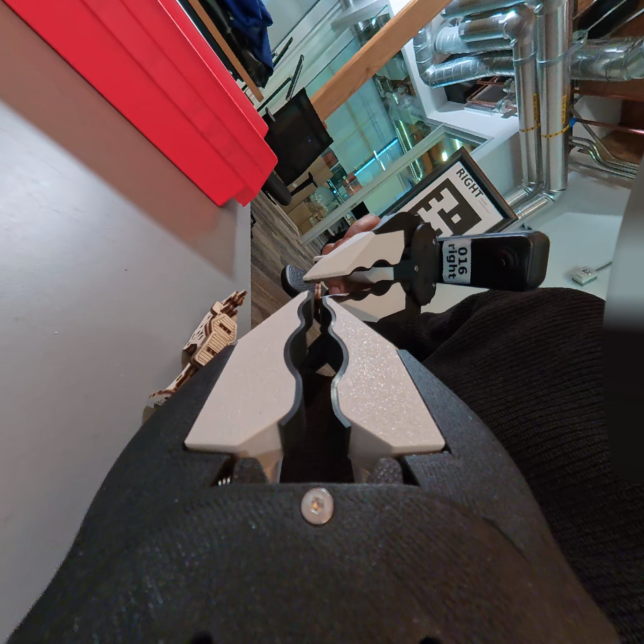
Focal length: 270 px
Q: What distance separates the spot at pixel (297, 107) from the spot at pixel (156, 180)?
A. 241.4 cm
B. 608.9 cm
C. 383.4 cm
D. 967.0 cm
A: A.
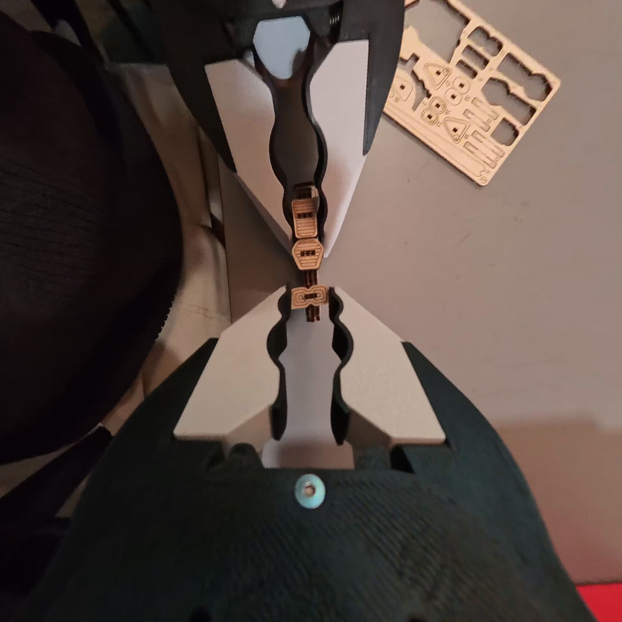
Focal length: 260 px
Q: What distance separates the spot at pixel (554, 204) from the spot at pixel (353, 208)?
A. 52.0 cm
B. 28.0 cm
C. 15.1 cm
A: C.
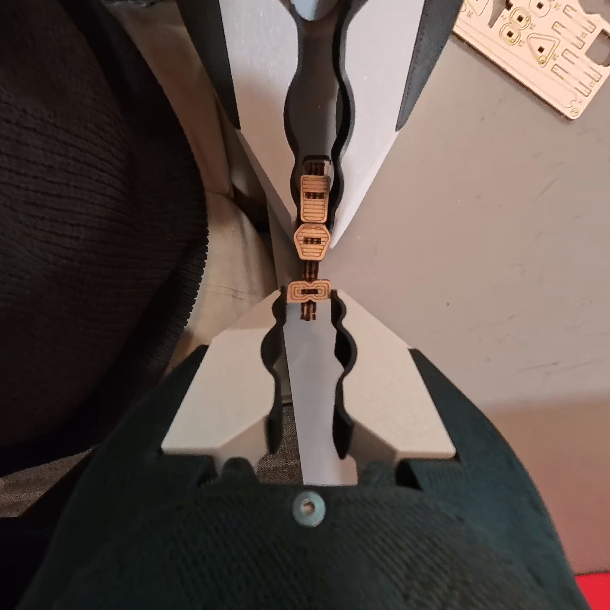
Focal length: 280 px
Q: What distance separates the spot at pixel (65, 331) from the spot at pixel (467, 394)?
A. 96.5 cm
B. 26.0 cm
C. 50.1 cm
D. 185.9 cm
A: B.
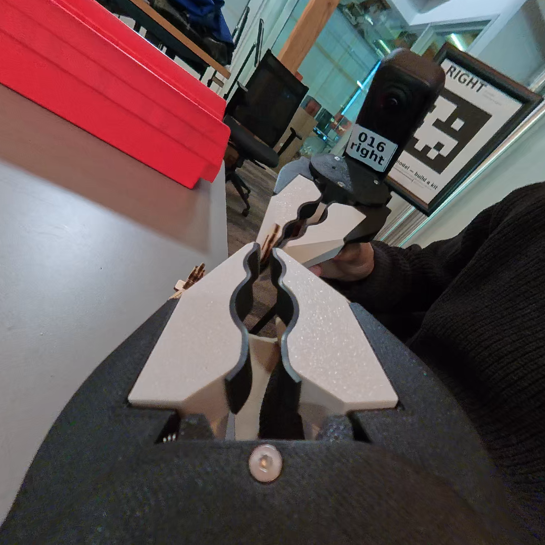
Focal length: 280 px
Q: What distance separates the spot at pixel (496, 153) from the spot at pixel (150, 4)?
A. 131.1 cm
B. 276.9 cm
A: B.
